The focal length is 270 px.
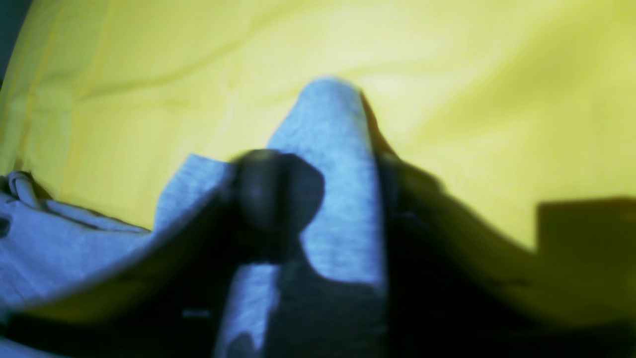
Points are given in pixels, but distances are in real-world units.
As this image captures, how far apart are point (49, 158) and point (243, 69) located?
305mm

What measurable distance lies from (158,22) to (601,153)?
312 millimetres

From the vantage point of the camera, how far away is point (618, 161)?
0.08 m

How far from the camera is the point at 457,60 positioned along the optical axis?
0.11 metres

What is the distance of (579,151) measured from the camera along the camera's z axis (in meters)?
0.09

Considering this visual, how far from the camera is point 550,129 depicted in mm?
92

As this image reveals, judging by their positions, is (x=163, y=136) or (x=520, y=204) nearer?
(x=520, y=204)

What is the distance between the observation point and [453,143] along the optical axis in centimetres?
10.4

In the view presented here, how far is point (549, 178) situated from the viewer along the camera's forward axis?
86mm

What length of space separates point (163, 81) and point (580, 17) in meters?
0.26

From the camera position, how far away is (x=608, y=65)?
0.09 meters

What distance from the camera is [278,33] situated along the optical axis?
6.53 inches

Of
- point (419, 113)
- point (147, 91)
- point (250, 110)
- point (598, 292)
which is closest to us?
point (598, 292)

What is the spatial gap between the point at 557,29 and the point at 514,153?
4.7cm

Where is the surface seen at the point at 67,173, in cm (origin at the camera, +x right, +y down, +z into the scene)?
(-26.4, -0.6, 28.2)

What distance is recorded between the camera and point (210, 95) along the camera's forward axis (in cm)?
18.9

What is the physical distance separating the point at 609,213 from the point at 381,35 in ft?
0.36

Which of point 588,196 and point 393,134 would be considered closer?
point 588,196

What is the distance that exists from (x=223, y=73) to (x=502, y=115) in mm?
166

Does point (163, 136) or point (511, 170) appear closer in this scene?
point (511, 170)

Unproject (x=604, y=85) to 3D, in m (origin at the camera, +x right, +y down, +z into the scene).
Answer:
(0.093, -0.030, 0.087)

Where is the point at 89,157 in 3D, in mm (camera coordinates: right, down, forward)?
(-228, -22, 268)

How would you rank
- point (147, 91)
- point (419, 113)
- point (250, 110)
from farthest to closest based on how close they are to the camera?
point (147, 91), point (250, 110), point (419, 113)
